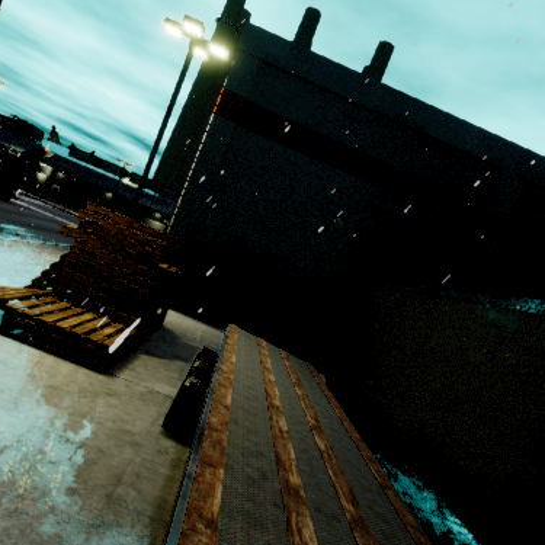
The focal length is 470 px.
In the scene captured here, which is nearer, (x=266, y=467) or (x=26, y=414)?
(x=266, y=467)

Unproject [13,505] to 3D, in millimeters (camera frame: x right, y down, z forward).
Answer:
(-2320, 2086, 3867)

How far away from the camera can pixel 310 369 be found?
30.9 feet

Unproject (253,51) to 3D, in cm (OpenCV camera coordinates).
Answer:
(-75, -801, 1814)

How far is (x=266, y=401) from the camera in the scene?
5324 mm

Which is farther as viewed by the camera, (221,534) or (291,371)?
(291,371)

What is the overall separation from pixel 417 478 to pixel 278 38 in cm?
1571

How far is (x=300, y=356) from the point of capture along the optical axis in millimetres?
18676

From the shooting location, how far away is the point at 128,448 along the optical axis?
5.74m

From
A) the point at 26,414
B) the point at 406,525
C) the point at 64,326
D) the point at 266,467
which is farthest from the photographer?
the point at 64,326

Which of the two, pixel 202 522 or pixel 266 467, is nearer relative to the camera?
pixel 202 522

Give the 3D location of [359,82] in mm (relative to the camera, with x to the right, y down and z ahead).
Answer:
(3200, -6967, 18402)

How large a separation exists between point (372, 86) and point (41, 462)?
17.5 meters

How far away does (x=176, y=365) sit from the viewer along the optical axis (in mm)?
10473

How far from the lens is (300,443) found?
4.43 metres

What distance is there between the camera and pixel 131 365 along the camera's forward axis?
9118mm

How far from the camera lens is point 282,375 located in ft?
24.2

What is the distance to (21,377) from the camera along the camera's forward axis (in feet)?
21.4

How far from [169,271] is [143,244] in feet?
4.79

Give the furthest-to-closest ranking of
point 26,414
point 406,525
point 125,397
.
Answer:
point 125,397 > point 26,414 > point 406,525

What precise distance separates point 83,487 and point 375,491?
2.95m

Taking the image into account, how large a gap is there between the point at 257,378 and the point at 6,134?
3408 inches

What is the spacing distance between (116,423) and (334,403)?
11.0 ft
